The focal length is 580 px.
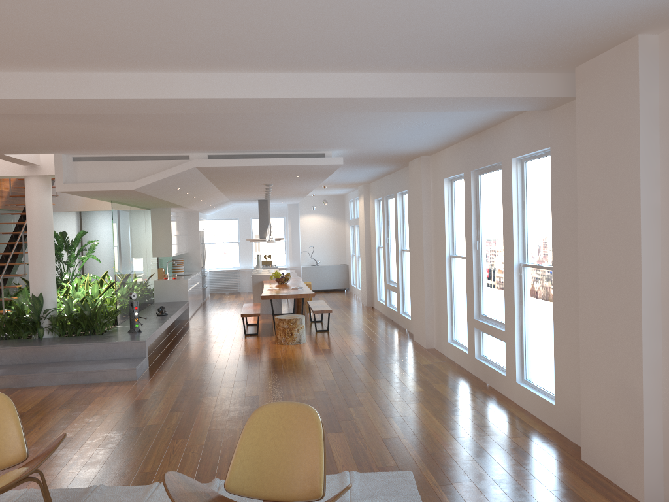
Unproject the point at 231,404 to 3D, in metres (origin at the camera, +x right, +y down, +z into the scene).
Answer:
(-1.03, 1.54, 5.81)

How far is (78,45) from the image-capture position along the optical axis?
10.8 ft

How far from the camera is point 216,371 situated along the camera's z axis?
7.21 m

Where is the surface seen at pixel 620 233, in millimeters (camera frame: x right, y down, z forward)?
(1791, -112, 3623)

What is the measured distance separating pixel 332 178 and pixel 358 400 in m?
5.96

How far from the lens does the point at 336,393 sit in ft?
20.0

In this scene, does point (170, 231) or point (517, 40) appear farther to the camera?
point (170, 231)

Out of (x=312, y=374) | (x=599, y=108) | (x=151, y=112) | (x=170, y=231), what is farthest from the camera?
(x=170, y=231)

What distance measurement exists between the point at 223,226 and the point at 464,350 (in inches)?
441

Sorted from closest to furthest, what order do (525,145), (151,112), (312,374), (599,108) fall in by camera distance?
(599,108) < (151,112) < (525,145) < (312,374)

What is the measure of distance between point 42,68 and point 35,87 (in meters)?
0.14

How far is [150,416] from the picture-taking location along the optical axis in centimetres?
549

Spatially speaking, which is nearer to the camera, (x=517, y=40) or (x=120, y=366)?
(x=517, y=40)

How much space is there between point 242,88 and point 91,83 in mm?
983

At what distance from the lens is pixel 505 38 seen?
3398mm

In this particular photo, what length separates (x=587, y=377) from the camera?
406 centimetres

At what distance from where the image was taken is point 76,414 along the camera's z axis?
18.5ft

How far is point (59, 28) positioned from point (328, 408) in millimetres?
3941

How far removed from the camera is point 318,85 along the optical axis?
158 inches

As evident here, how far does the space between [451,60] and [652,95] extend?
1.22m

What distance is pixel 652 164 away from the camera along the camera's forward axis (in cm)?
343

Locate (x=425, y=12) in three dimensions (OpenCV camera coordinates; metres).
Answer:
(0.46, -1.21, 2.94)
